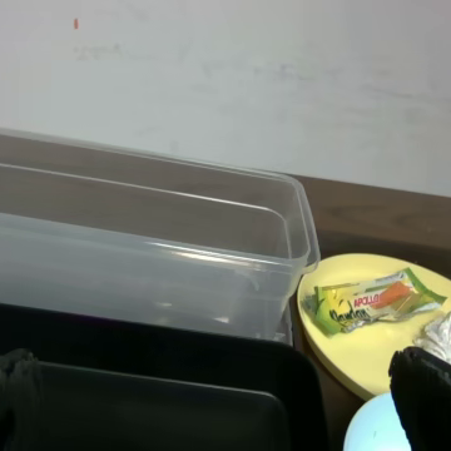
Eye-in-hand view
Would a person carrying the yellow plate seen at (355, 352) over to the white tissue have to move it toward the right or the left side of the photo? Right.
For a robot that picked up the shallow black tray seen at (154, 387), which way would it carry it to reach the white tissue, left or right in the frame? Right.
